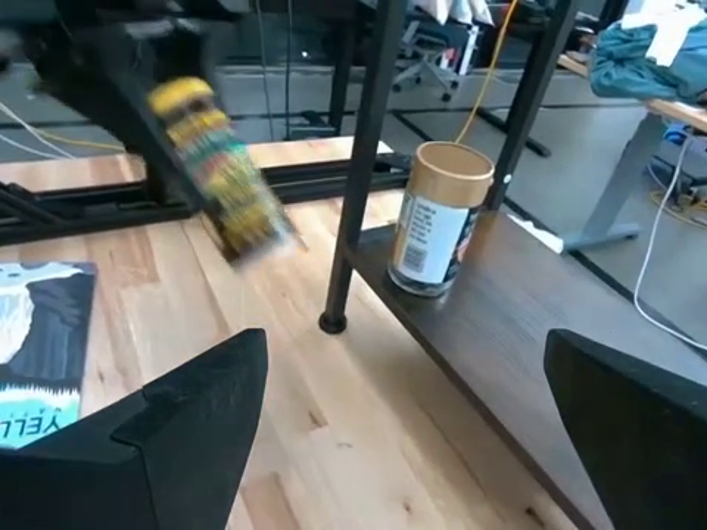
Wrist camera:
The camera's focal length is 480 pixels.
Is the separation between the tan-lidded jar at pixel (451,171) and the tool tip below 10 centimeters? No.
